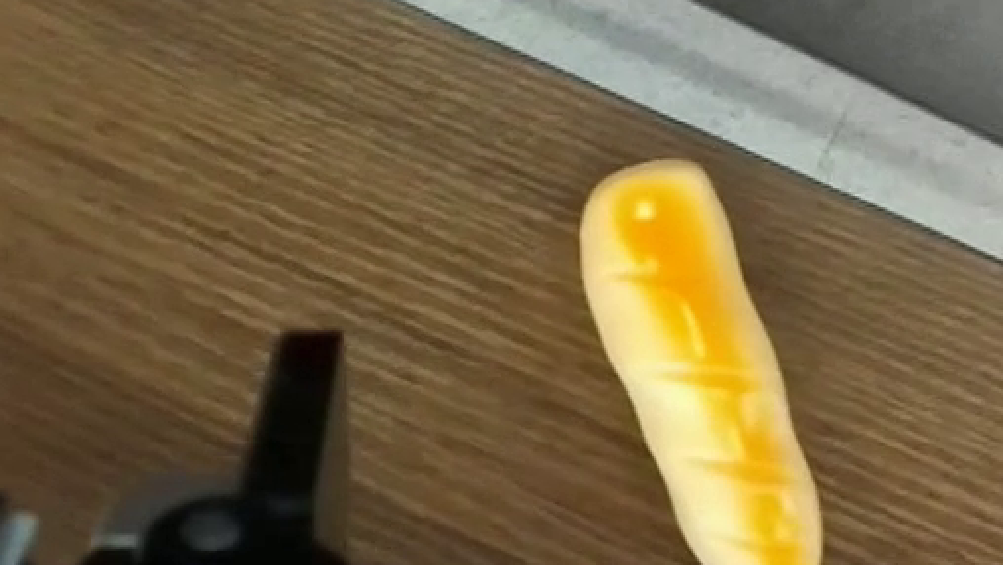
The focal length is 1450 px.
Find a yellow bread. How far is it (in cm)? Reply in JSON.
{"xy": [682, 330], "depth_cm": 29.8}
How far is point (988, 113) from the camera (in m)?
0.316
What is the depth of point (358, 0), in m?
0.329
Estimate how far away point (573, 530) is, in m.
0.332
